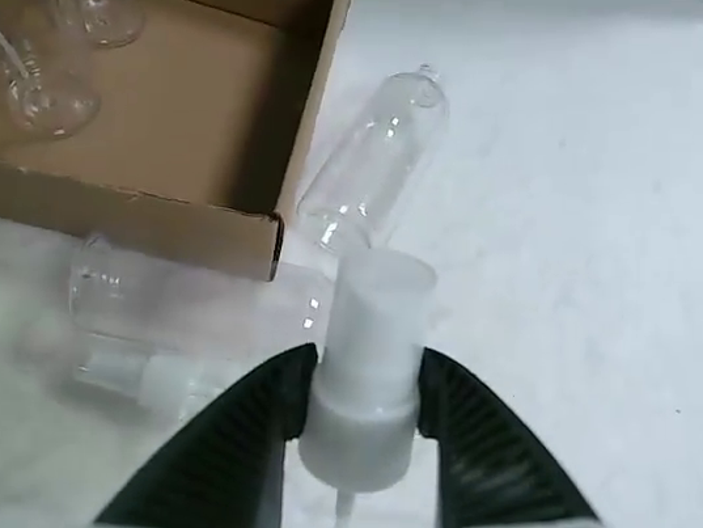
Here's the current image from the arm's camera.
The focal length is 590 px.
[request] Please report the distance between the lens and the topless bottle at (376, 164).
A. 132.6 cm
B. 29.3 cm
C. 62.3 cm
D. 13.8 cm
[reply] B
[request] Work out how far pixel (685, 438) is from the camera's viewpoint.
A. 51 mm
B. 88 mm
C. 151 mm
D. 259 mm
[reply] D
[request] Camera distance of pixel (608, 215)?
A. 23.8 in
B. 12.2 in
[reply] B
